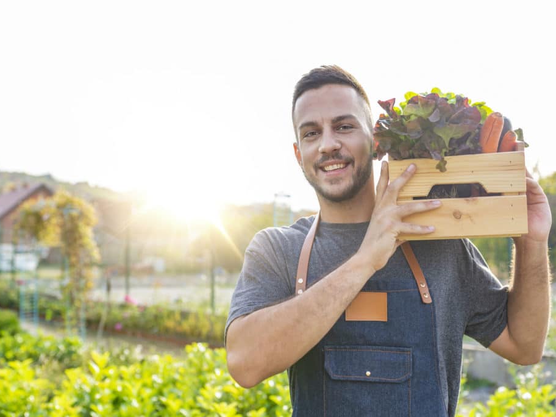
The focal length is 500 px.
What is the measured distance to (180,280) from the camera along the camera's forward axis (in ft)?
72.6

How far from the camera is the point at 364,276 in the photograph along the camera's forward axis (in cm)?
138

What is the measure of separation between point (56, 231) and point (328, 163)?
12.1m

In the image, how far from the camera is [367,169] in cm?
167

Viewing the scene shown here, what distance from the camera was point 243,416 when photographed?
2.94 metres

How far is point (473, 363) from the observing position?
605 cm

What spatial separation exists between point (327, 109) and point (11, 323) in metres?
8.52

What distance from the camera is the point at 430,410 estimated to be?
1482 millimetres

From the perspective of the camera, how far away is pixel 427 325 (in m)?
1.53

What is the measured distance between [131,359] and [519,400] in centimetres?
470

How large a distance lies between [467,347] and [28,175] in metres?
79.9

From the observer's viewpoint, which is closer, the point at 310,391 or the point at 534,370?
the point at 310,391

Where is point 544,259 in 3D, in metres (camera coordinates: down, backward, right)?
(0.16, -1.57, 0.85)

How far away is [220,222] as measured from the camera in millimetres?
12775

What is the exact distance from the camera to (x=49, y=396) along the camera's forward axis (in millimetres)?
4661

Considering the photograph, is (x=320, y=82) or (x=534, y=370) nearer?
(x=320, y=82)

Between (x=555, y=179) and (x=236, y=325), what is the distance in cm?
1647

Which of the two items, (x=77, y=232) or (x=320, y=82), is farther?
(x=77, y=232)

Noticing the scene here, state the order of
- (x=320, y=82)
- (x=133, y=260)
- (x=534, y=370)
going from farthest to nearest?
(x=133, y=260) > (x=534, y=370) > (x=320, y=82)

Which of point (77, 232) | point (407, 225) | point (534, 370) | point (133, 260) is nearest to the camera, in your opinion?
point (407, 225)

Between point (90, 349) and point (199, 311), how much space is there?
140 inches

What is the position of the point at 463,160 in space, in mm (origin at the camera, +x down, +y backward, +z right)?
(-142, -1460, 547)

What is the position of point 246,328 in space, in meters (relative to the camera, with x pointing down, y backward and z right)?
(0.35, -1.43, -0.09)
